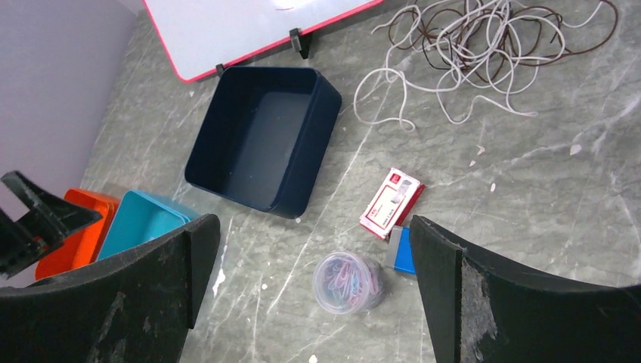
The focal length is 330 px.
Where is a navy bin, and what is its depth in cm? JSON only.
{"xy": [274, 106], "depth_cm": 49.4}
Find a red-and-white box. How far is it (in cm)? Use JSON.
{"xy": [399, 192], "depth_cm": 34.6}
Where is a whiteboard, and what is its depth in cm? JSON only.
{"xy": [215, 32], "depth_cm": 52.1}
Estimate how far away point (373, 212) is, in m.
0.35
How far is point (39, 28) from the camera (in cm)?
69.3
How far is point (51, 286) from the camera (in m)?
0.07
